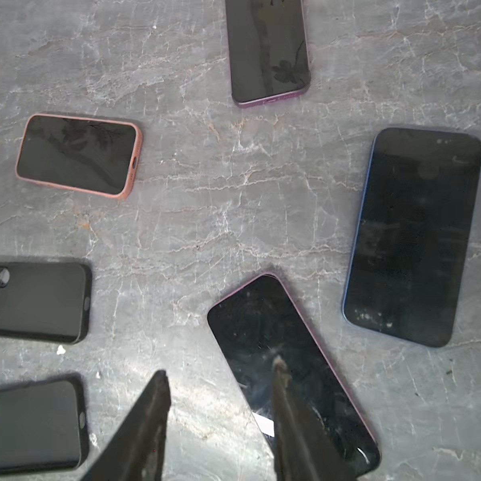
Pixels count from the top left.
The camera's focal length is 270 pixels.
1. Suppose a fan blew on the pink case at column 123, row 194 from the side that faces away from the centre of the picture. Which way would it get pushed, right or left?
Right
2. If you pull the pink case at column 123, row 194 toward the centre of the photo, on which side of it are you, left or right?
Right
